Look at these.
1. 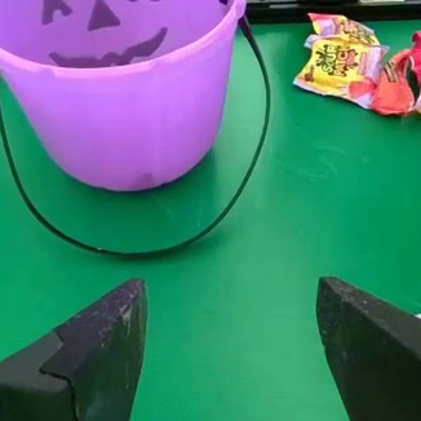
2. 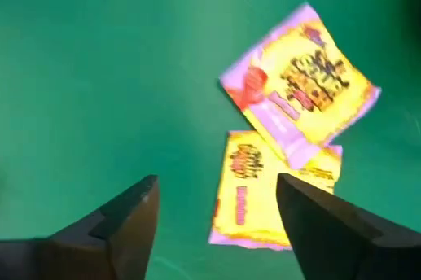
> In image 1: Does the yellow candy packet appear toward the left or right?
Right
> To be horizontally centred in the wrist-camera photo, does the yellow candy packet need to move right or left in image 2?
Left
